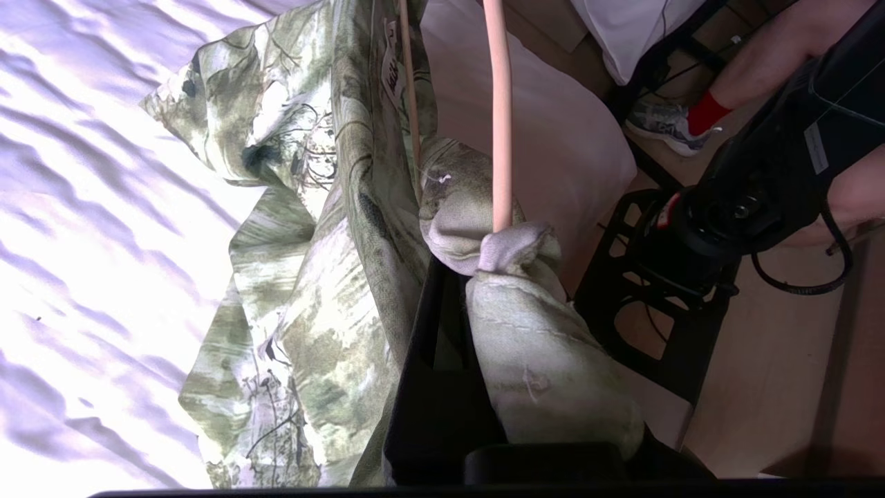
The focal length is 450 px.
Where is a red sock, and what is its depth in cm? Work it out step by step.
Pixel: (708, 111)
Edges: (690, 132), (717, 102)
Apparent size = √((717 − 690)² + (132 − 102)²) = 40 px
Physical size ≈ 11.6 cm
Distance from the camera = focal length × physical size / apparent size = 450 × 11.6 / 40 = 130.5 cm
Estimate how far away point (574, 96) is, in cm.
60.1
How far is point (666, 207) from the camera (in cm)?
47.0
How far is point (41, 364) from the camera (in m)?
0.349
